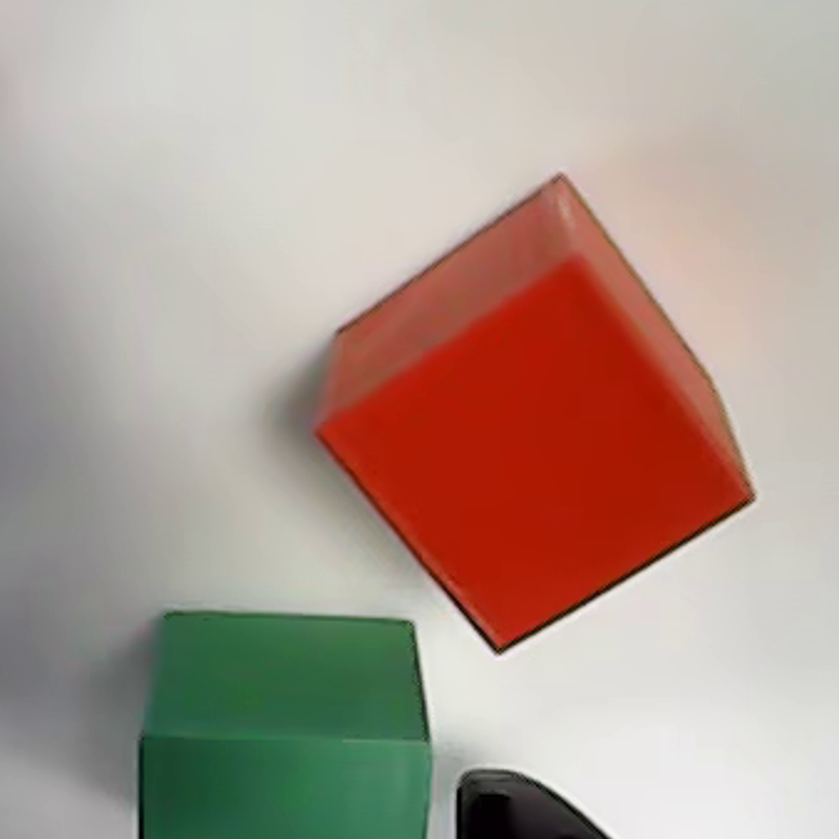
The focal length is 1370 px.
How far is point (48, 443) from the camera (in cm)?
10.0
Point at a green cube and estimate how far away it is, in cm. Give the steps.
Position in the image: (286, 750)
Endpoints: (141, 788), (429, 799)
Apparent span = √((429 − 141)² + (799 − 788)²) = 288 px
Actual span ≈ 2.0 cm
Distance = focal length × actual span / apparent span = 1370 × 2.0 / 288 = 9.5 cm
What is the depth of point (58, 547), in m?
0.103
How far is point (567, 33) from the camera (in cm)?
8.7
